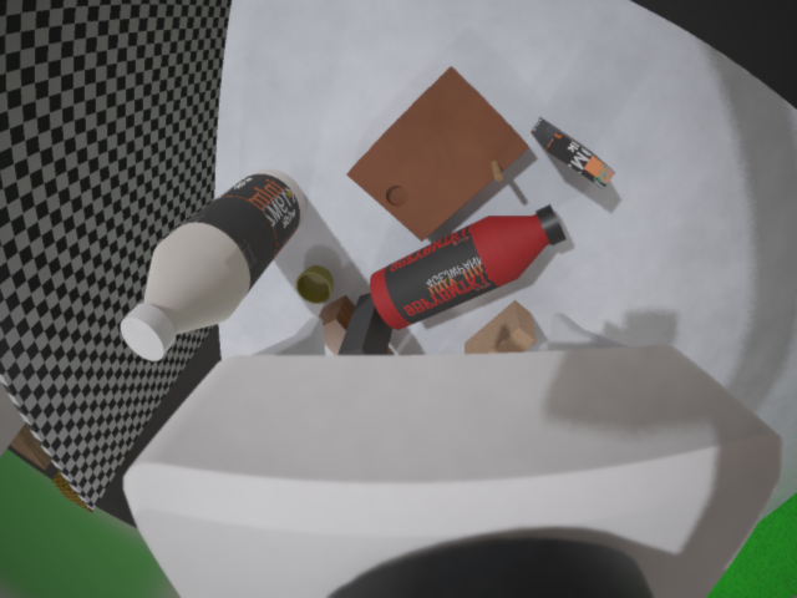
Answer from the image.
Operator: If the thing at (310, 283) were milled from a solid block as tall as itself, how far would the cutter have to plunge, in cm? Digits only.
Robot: 1.3
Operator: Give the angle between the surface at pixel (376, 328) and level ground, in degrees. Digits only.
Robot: 90
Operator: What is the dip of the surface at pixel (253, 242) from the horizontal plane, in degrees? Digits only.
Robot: 90
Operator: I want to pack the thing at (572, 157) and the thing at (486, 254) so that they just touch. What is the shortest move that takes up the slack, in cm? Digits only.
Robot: 3.6
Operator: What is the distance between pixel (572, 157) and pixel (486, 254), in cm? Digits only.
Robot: 9.4
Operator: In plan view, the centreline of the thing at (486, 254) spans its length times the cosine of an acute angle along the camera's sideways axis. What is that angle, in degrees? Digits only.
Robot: 33
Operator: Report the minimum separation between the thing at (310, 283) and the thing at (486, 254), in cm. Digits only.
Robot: 4.5
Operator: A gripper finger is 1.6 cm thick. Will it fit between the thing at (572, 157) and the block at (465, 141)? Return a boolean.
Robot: false
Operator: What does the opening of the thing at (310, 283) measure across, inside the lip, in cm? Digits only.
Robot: 3.1
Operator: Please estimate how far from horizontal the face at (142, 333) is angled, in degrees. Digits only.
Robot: 0
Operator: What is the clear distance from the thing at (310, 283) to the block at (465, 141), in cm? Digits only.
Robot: 9.0
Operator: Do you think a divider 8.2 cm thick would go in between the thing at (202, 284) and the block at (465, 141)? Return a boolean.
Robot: false
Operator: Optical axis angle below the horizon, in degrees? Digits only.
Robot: 55
